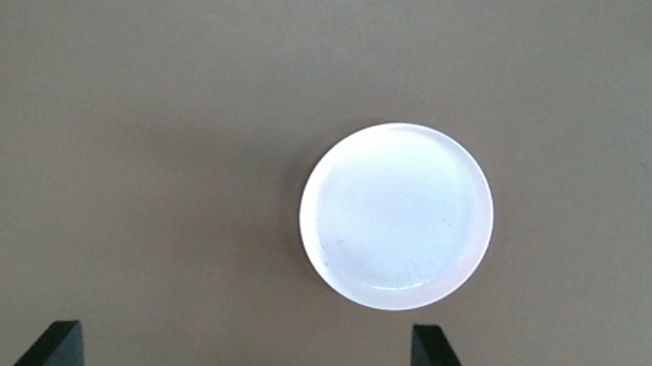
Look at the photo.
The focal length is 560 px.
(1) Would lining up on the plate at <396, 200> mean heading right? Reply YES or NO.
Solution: YES.
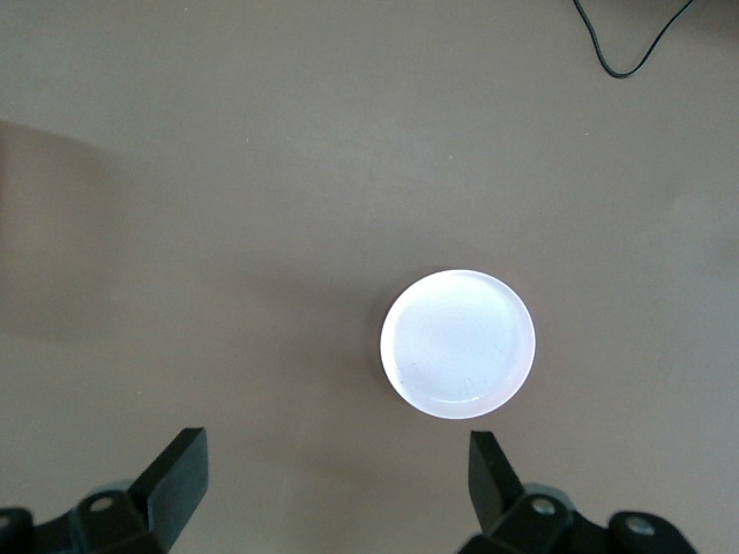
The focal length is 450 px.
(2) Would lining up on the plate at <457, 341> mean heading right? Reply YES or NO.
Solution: YES.
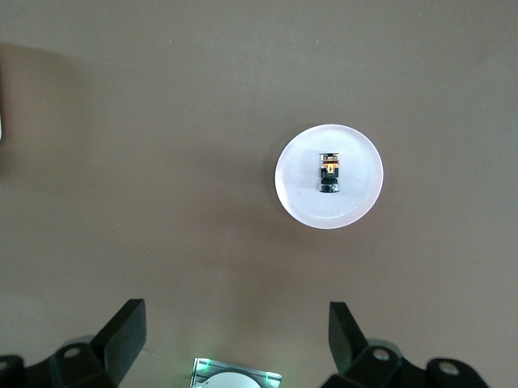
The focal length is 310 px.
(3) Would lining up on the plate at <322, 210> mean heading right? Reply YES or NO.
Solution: YES.
